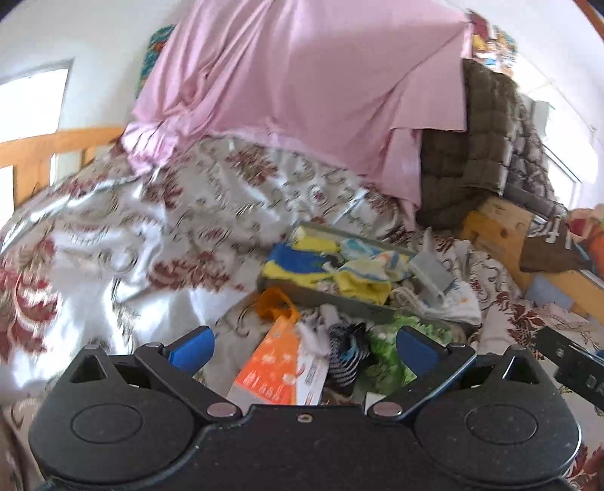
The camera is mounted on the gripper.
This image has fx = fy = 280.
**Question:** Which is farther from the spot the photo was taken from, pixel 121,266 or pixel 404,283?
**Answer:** Pixel 404,283.

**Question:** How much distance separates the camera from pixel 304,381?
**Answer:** 24.7 centimeters.

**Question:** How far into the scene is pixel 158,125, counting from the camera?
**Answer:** 78.4 centimeters.

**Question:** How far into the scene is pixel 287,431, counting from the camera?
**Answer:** 5.2 centimeters.

